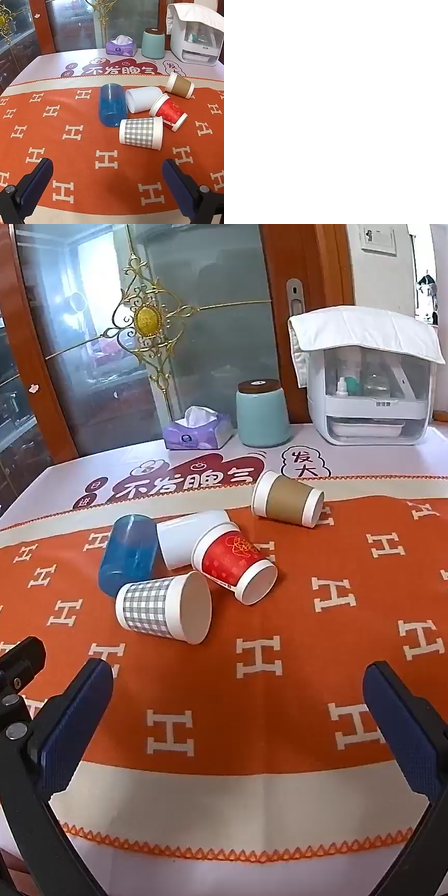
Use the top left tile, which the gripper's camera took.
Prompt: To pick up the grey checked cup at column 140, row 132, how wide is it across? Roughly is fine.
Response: Approx. 60 mm

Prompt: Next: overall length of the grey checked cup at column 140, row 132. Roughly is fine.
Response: Approx. 88 mm

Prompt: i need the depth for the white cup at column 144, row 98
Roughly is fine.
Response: Approx. 352 mm

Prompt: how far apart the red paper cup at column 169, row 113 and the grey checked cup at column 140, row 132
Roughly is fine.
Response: Approx. 94 mm

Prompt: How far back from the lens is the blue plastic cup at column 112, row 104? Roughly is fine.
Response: Approx. 334 mm

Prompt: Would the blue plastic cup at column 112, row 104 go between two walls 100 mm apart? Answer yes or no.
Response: Yes

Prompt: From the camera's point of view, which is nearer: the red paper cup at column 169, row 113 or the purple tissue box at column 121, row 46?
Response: The red paper cup

